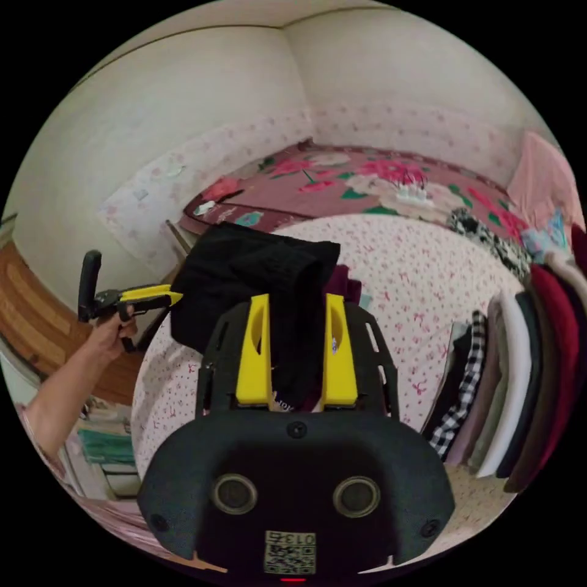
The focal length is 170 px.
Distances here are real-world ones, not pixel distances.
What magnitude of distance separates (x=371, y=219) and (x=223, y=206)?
1322 millimetres

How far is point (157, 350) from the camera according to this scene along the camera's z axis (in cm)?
53.3

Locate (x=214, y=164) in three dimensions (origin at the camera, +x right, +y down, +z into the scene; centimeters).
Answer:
(-92.4, -160.6, 159.4)

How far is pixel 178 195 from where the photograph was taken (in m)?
1.47

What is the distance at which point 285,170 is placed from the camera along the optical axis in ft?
5.54

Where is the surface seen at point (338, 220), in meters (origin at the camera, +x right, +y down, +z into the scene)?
(0.189, -0.314, 0.647)

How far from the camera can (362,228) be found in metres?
0.60

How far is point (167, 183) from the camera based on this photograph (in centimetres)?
131.5

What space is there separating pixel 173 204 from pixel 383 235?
202.9 centimetres

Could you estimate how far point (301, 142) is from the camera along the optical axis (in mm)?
2174

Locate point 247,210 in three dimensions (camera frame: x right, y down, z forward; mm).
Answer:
(-338, -667, 1194)

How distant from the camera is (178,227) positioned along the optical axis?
138.8 cm

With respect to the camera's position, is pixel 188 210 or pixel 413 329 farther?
pixel 188 210

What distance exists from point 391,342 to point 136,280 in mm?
2323

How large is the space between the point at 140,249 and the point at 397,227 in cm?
219.8

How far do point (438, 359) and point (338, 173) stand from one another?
1600 mm

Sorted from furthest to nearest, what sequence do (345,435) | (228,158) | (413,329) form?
(228,158) → (413,329) → (345,435)

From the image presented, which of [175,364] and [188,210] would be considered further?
[188,210]

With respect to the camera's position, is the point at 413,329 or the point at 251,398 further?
the point at 413,329

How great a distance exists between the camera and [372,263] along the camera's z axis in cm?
50.6

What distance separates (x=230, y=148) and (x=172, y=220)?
1157mm

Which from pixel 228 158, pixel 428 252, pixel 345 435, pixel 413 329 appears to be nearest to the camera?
pixel 345 435

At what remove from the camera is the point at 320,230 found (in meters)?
0.63
